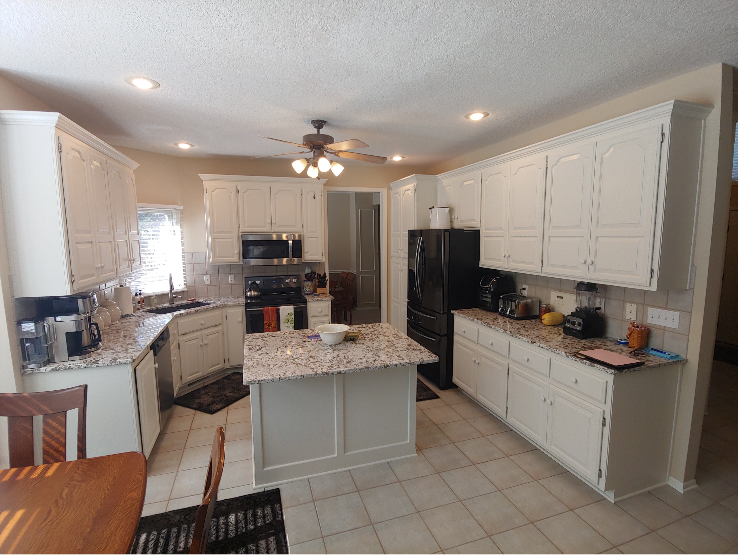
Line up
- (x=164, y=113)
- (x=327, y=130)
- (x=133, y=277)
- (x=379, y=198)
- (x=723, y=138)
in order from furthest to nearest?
(x=379, y=198) > (x=133, y=277) > (x=327, y=130) > (x=164, y=113) > (x=723, y=138)

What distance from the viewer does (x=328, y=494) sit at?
222 centimetres

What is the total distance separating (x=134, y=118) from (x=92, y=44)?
1217 mm

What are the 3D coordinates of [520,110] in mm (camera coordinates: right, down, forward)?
(1177, -1302, 2721)

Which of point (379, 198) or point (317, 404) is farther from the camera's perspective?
point (379, 198)

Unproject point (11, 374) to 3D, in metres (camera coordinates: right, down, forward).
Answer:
(-2.06, 0.56, 2.02)

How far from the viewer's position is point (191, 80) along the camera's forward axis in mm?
2146

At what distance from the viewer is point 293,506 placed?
2123 mm

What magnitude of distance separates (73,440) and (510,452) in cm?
299

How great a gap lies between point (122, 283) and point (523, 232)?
12.8 ft

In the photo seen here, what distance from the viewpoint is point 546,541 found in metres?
1.86

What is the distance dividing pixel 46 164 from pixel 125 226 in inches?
44.7

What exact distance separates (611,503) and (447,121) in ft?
9.61

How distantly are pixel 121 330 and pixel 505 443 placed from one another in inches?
128

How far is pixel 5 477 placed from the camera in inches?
51.5

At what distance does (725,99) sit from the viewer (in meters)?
1.99

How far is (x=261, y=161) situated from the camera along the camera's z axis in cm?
449

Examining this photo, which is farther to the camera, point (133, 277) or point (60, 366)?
point (133, 277)

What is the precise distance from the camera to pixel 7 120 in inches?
76.0

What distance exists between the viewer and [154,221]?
407 cm

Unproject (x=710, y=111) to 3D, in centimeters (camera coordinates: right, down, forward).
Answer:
(195, -95, 200)

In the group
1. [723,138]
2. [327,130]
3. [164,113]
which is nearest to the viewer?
[723,138]

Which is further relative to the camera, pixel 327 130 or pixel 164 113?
pixel 327 130
